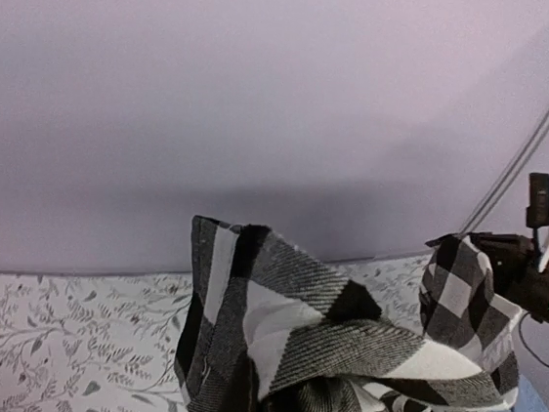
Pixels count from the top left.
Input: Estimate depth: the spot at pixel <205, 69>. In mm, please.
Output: Its depth is about 355 millimeters.
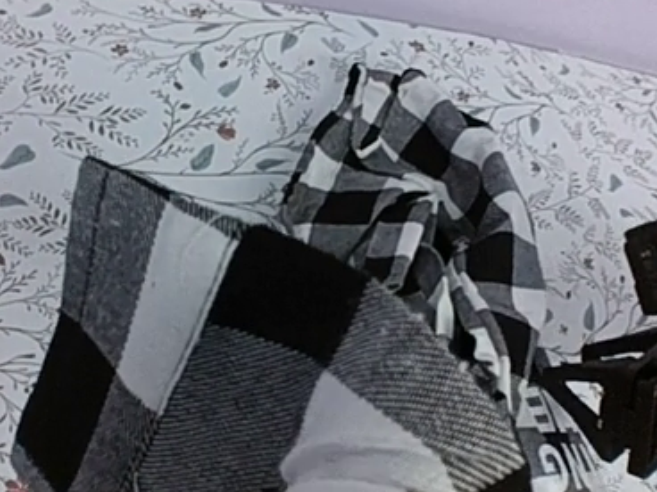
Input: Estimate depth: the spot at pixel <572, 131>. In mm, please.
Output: Its depth is about 655 millimeters.
